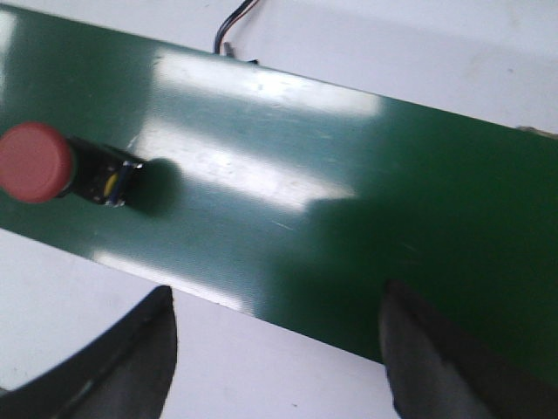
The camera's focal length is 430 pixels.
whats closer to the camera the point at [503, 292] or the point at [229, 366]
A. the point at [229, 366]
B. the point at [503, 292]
B. the point at [503, 292]
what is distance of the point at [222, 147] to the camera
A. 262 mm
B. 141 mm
A. 262 mm
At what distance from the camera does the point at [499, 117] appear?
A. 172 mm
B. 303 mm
B. 303 mm
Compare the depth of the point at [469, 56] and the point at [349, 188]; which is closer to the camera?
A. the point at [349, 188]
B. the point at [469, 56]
A. the point at [349, 188]
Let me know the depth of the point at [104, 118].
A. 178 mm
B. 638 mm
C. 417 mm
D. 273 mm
D. 273 mm
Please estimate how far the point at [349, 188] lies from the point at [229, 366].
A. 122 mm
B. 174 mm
B. 174 mm
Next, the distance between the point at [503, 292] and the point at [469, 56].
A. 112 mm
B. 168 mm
B. 168 mm
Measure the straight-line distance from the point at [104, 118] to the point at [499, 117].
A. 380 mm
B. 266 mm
B. 266 mm
